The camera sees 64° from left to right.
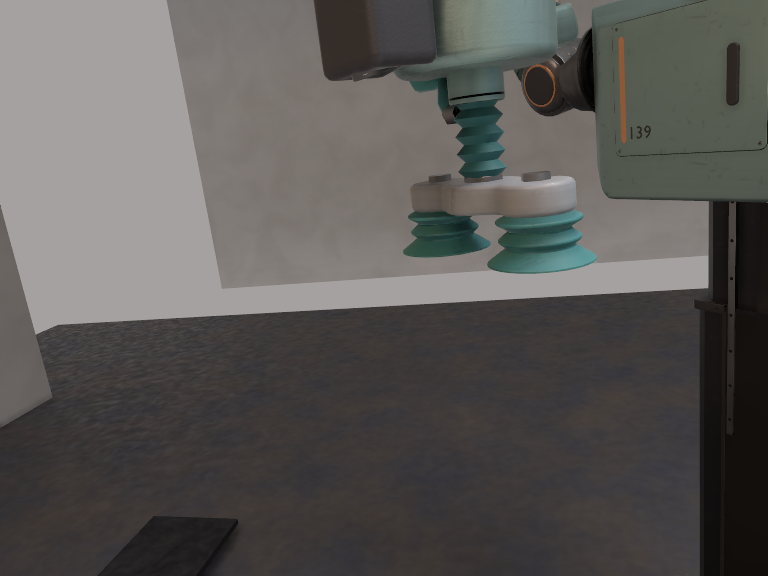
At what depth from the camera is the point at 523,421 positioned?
2.619 meters

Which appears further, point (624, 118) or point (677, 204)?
point (677, 204)

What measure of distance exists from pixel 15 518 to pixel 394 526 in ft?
4.907

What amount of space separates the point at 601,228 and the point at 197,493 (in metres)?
3.912

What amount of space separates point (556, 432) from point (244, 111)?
4.188m

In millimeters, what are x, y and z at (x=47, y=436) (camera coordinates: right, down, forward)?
(-1688, 745, 3081)

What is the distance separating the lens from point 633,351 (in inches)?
126.57

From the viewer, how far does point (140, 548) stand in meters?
2.013

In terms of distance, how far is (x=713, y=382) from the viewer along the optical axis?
1.027m

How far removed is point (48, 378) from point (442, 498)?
300.3cm

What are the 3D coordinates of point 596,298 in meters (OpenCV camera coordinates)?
(1.452, 0.072, 4.198)

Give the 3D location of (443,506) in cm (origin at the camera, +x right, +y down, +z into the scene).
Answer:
(20.3, 74.7, 210.0)

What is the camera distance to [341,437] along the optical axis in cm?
268.2

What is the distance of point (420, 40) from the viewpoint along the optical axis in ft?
0.546

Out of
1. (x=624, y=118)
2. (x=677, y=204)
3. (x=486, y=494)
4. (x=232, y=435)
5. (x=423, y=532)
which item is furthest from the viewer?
(x=677, y=204)

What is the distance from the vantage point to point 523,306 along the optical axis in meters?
4.226

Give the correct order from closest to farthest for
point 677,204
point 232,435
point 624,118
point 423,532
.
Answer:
point 624,118
point 423,532
point 232,435
point 677,204

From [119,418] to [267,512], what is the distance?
4.554 ft

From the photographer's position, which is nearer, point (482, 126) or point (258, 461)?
point (482, 126)

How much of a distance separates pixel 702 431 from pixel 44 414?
3.370 metres

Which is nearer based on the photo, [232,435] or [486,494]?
[486,494]

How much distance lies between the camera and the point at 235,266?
5.923 m

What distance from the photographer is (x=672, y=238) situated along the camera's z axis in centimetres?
497.6
